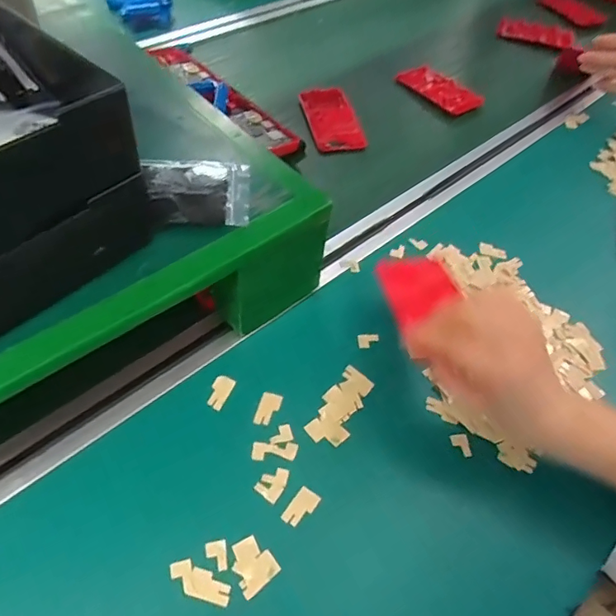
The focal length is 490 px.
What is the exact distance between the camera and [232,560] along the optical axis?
1.055 ft

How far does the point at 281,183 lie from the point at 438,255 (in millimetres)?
200

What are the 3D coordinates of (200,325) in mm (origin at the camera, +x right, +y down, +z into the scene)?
(-93, 15, 427)

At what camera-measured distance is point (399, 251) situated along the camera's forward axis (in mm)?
498

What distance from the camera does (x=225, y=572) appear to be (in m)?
0.32

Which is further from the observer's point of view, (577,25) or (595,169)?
(577,25)

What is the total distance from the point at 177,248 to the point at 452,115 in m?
0.49

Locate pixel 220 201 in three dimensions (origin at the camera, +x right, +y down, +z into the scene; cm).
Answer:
(-6.4, -7.8, 36.1)

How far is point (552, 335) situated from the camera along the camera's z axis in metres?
0.45

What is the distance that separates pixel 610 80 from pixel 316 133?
1.449ft

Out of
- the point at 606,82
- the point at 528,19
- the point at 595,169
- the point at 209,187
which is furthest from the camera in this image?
the point at 528,19

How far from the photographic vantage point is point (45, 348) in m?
0.29

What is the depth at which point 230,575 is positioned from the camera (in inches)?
12.52

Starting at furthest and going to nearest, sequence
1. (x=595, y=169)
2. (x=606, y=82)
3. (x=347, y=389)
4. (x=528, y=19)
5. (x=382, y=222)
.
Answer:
(x=528, y=19) > (x=606, y=82) > (x=595, y=169) > (x=382, y=222) > (x=347, y=389)

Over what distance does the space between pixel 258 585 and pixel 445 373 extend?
18.6 centimetres

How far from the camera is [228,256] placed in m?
0.34

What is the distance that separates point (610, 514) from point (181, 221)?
366 millimetres

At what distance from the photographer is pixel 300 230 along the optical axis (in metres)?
0.37

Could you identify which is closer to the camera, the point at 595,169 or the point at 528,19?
the point at 595,169

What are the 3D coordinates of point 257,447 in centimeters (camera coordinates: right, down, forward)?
(-3.8, 10.5, 37.0)

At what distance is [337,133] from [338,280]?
0.22 metres

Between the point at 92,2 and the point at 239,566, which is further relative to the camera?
the point at 92,2

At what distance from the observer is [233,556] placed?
0.32 m
